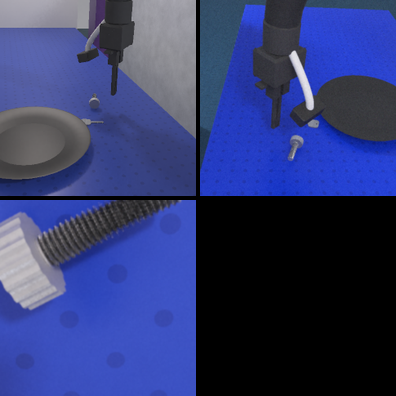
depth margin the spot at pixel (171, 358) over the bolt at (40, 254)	3.8cm
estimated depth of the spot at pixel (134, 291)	13.4cm
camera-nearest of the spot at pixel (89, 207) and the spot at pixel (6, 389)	the spot at pixel (89, 207)
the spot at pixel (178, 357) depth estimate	14.5cm
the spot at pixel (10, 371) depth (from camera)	14.6cm
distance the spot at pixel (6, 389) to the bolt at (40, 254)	6.8cm
